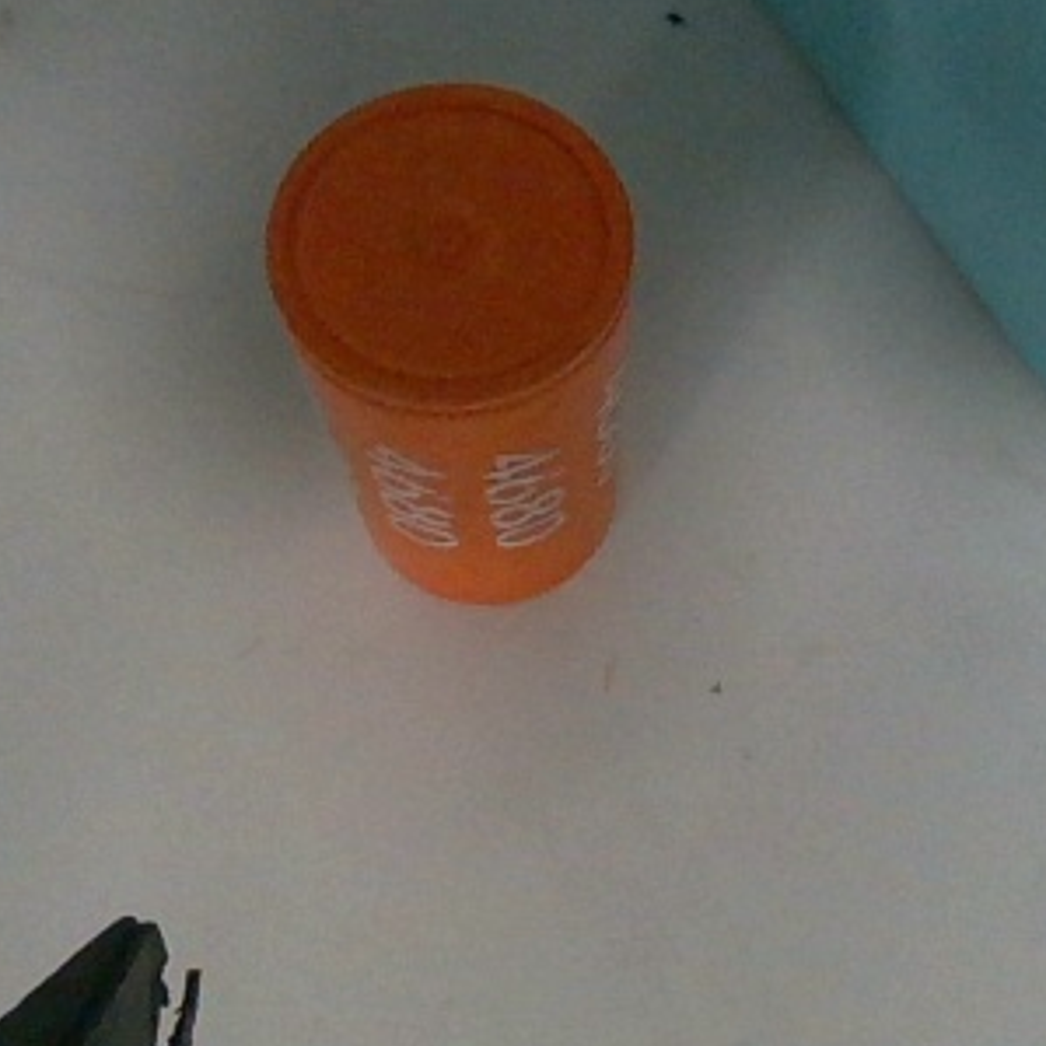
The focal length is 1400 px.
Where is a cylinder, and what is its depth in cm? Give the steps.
Location: (463, 341)
Edges: (295, 344), (620, 344)
Span in pixels = 620 − 295 = 325 px
Actual span ≈ 3.9 cm
Distance from the camera = focal length × actual span / span in pixels = 1400 × 3.9 / 325 = 16.8 cm
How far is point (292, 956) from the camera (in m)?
0.222
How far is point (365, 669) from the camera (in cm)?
23.5
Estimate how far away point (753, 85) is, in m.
0.268
